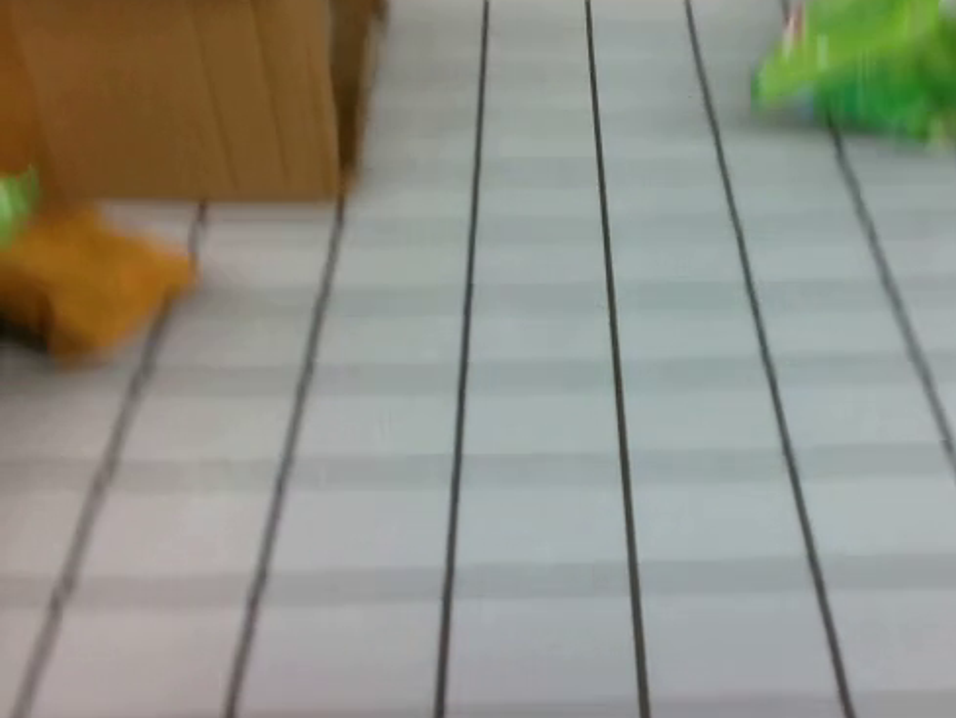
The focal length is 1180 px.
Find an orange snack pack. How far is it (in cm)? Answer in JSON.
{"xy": [88, 278], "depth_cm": 35.6}
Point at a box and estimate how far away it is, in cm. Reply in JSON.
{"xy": [176, 53], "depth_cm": 37.7}
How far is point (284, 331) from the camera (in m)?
0.375
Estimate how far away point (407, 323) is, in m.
0.380
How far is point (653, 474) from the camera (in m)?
0.334
